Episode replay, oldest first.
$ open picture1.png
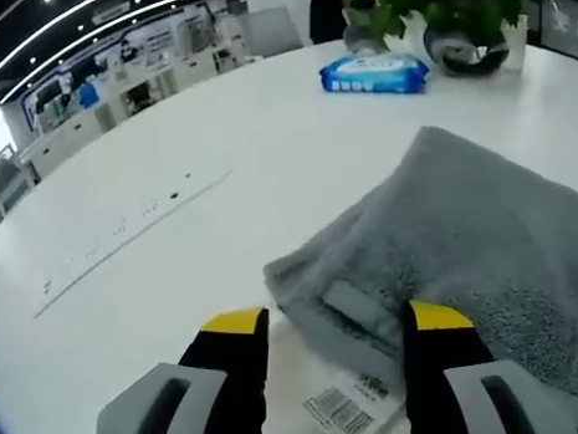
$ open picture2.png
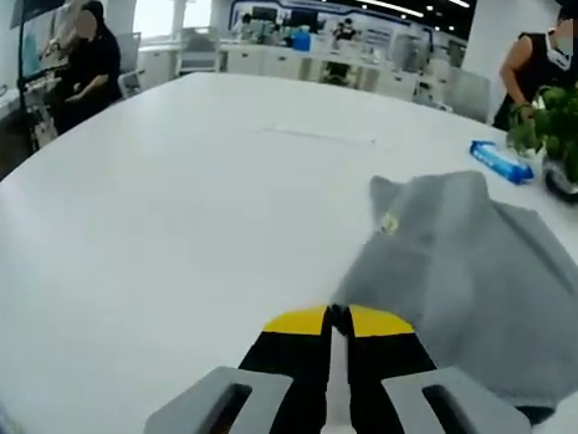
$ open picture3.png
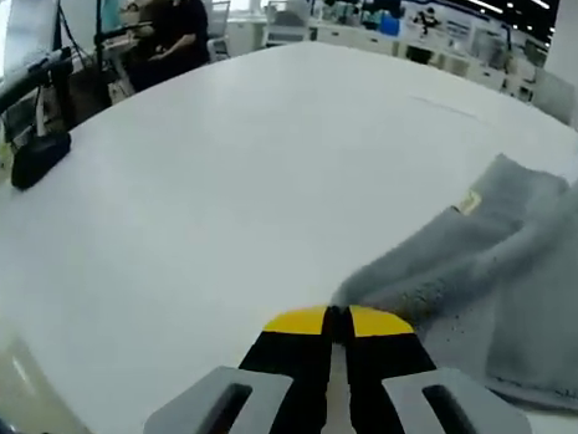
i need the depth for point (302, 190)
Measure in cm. About 22.1 centimetres
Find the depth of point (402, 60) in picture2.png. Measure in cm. About 272.8 centimetres
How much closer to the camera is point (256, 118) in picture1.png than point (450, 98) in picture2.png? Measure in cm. 143.3 centimetres
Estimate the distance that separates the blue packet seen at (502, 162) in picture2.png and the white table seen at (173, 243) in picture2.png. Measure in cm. About 65.3 centimetres
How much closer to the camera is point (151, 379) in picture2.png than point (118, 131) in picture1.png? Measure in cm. 46.1 centimetres
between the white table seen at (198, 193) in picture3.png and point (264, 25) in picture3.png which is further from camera Point (264, 25) in picture3.png
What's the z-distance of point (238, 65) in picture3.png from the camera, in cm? About 58.3 centimetres
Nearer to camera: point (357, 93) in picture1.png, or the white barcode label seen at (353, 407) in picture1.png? The white barcode label seen at (353, 407) in picture1.png
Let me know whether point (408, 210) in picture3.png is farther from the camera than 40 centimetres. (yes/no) No
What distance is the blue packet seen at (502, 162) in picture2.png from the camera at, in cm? About 44.9 centimetres
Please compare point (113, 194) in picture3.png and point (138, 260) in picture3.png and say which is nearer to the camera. Point (138, 260) in picture3.png
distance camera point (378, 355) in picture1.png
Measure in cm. About 10.2 centimetres
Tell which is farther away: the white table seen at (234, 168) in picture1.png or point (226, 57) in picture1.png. Point (226, 57) in picture1.png
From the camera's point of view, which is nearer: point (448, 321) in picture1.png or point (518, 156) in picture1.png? Point (448, 321) in picture1.png
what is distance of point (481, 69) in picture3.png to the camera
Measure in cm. About 180.0 centimetres
